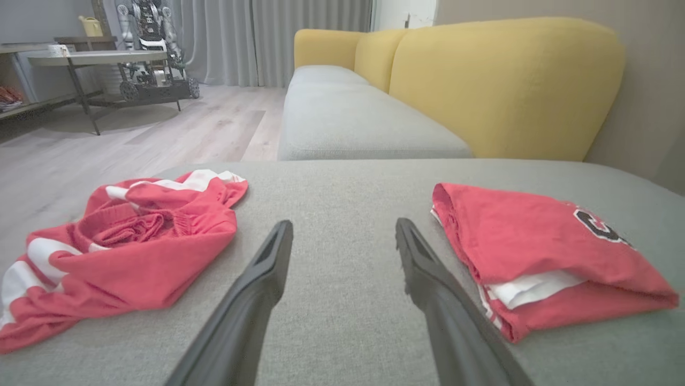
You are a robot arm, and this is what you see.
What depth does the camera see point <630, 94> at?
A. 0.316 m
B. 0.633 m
B.

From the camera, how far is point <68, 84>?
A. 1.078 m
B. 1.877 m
B.

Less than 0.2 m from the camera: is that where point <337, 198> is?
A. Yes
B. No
B.

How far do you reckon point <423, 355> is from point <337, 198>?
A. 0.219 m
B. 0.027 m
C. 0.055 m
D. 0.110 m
A.

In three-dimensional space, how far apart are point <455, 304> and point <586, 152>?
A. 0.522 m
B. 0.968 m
B.

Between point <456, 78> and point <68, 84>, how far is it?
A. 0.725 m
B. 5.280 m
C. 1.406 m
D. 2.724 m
D.

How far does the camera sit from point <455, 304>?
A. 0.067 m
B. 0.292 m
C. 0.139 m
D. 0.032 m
A.

